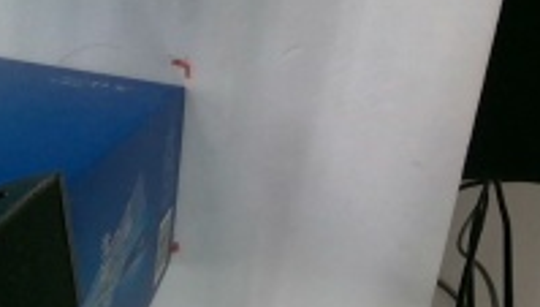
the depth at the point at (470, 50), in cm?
The depth is 27.7 centimetres.
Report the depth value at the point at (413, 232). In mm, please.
It's about 302 millimetres away.
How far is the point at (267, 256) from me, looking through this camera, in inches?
It's 12.3 inches away.
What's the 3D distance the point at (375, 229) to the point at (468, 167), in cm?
14.5 centimetres
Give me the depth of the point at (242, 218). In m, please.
Close to 0.307 metres.
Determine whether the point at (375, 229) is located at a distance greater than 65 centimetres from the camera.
no
